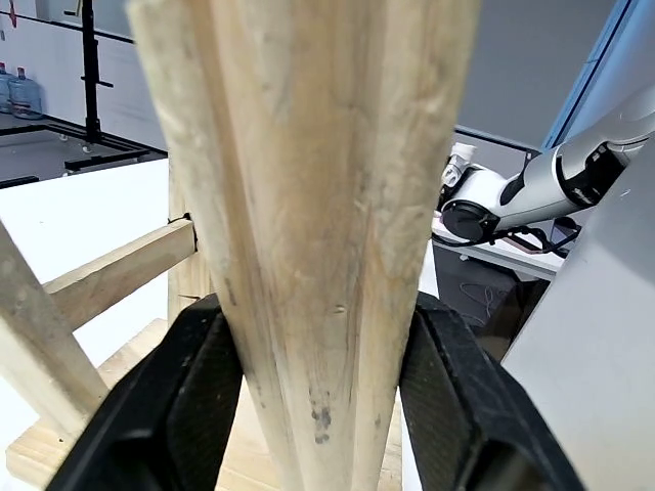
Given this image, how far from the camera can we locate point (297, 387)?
80 millimetres

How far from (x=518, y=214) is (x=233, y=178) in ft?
1.328

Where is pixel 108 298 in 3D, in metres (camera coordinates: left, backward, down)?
(0.107, -0.152, 0.015)

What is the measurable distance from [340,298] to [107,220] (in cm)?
52.9

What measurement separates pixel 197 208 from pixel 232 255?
1.1cm

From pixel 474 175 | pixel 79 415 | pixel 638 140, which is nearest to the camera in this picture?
pixel 79 415

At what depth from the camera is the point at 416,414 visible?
0.073 metres

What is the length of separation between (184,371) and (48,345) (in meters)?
0.091

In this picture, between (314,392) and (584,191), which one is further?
(584,191)

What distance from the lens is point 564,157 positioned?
1.071ft

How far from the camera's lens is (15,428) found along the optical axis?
21.1 centimetres

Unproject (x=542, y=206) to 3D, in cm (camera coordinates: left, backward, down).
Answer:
(-24.3, -35.0, -7.0)

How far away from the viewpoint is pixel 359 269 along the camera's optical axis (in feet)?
0.200

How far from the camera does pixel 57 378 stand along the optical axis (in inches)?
4.64

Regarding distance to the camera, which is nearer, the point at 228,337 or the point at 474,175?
the point at 228,337

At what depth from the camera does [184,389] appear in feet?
0.187

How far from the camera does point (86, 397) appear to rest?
0.131 m

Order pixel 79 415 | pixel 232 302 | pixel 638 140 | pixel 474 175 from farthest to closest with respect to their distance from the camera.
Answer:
pixel 474 175, pixel 638 140, pixel 79 415, pixel 232 302

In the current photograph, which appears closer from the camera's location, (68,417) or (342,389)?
(342,389)

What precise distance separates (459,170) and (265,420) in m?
0.402

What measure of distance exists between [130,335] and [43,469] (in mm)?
128

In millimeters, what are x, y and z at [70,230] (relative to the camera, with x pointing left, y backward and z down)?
(348, -420, -51)

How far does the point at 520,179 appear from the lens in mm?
370
